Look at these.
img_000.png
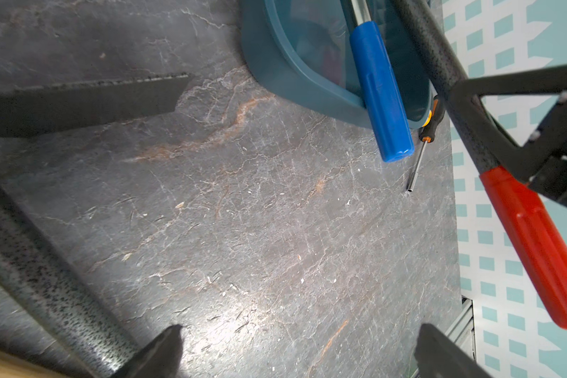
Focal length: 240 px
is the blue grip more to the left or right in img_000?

right

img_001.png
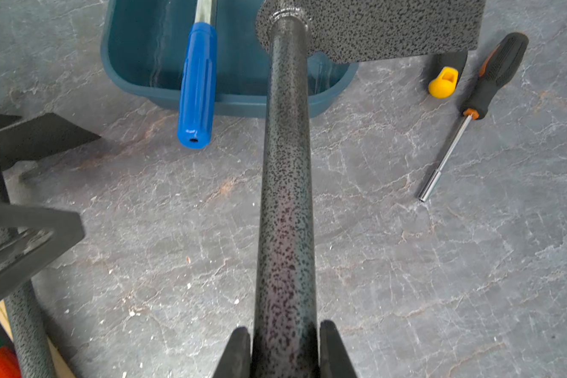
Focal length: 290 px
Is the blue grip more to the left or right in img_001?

left

